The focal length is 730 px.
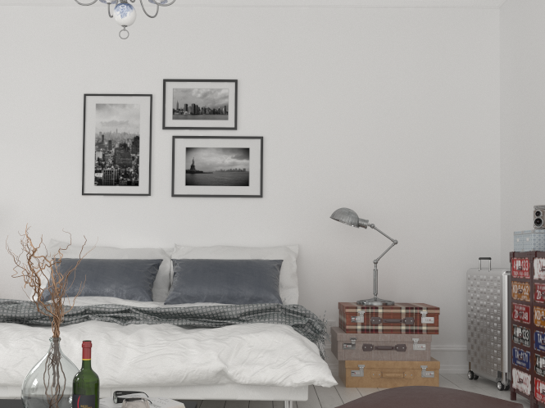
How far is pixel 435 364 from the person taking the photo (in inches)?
195

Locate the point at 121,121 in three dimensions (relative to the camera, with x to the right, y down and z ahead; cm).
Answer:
(-120, -65, 578)

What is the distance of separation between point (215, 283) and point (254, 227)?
2.75ft

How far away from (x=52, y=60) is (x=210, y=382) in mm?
3502

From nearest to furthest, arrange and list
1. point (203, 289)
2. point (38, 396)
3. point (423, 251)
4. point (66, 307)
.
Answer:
point (38, 396)
point (66, 307)
point (203, 289)
point (423, 251)

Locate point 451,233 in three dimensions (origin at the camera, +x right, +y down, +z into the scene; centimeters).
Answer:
(141, 23, 575)

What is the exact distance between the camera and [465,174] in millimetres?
5782

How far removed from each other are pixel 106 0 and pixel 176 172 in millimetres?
2221

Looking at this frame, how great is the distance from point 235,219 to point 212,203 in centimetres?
22

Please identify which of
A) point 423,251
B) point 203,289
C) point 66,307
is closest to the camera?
point 66,307

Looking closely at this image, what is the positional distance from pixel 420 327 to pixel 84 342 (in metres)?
3.25

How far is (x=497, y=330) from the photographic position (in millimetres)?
4964

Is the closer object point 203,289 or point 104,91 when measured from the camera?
point 203,289

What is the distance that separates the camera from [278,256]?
5.47 m

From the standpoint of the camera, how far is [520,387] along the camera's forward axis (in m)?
4.42

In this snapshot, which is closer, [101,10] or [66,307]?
[66,307]

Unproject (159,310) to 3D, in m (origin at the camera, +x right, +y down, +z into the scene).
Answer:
(-0.60, 0.57, 3.85)

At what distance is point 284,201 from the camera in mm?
5753

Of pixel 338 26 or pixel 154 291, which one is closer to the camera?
pixel 154 291

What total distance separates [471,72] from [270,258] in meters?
2.19

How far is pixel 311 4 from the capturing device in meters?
5.85

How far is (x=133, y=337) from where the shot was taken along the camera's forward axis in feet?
11.3

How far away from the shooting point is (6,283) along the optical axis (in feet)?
18.6
